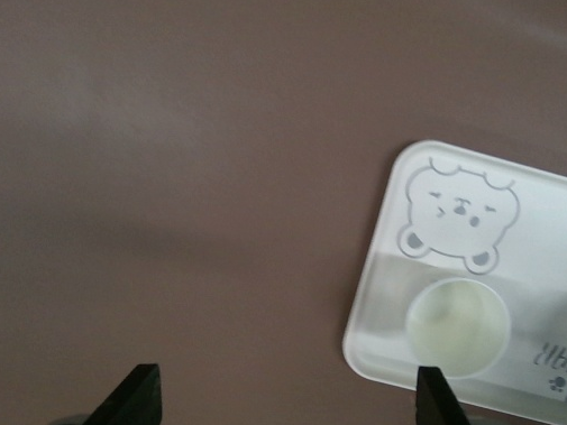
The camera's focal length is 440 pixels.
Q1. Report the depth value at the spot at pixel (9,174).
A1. approximately 409 millimetres

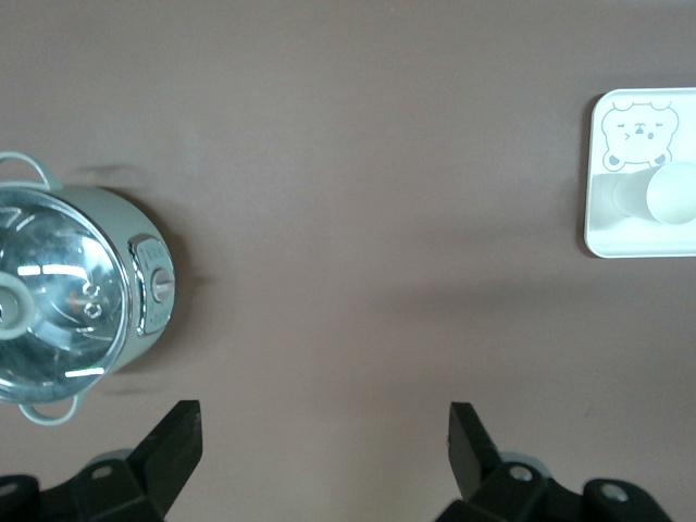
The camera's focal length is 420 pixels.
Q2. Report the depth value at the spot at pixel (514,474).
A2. approximately 105 millimetres

